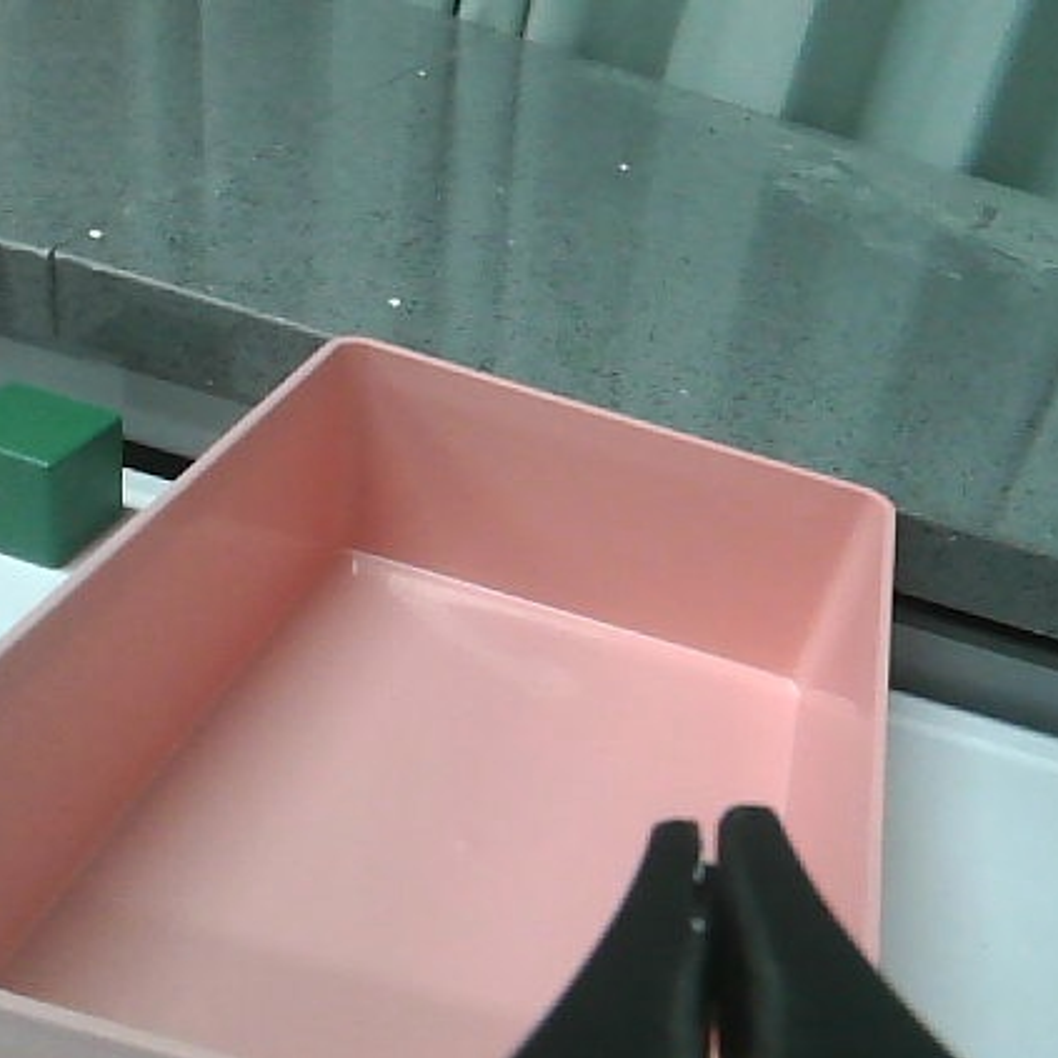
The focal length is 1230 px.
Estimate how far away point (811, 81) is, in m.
1.075
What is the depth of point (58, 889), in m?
0.373
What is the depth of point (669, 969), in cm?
8.5
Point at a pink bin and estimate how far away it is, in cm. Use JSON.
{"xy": [288, 811], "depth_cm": 42.4}
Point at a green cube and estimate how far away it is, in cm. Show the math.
Location: (26, 461)
Opposite edges: (2, 550), (52, 392)
Span in the image = √((52 − 2)² + (550 − 392)²) = 166 px
Actual span ≈ 6.7 cm
Depth = focal length × actual span / span in the image = 1230 × 6.7 / 166 = 49.6 cm
